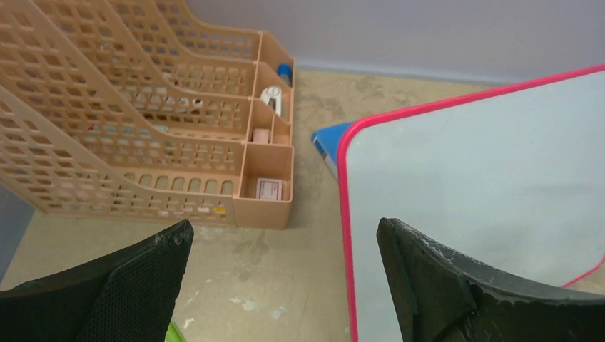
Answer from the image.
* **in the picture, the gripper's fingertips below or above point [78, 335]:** above
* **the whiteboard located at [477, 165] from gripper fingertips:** 19.5 centimetres
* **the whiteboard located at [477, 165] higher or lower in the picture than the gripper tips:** higher
